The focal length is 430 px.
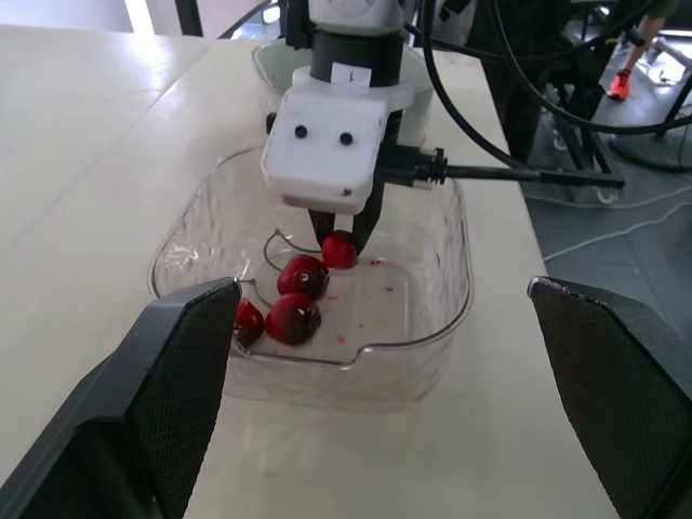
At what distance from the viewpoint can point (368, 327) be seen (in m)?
0.263

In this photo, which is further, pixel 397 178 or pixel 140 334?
pixel 397 178

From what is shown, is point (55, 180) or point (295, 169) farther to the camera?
point (55, 180)

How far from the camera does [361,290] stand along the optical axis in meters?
0.284

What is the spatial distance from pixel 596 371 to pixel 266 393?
0.184 metres

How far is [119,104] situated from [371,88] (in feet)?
1.326

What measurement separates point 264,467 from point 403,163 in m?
0.157

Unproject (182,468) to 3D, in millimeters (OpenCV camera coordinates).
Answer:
(-27, 34, 69)

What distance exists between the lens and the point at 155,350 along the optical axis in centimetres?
6.4

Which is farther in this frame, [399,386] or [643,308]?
[399,386]

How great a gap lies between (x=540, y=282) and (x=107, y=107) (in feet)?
1.743

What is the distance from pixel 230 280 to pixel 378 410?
0.504 feet

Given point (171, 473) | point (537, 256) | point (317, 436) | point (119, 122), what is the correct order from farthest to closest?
point (119, 122), point (537, 256), point (317, 436), point (171, 473)

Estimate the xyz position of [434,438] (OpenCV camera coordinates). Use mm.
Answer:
(44, 90, 214)

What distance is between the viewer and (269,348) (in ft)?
0.805

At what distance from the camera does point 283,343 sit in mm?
243

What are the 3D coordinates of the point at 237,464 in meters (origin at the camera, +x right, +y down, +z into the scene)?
(-0.053, 0.098, 0.204)

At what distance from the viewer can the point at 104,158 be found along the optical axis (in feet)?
1.323

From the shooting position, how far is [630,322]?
7.0 centimetres

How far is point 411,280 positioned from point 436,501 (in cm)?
13.7

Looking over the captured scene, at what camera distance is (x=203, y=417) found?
3.03 inches

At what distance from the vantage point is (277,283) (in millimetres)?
286

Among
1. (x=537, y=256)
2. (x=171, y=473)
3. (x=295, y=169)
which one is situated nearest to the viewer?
(x=171, y=473)
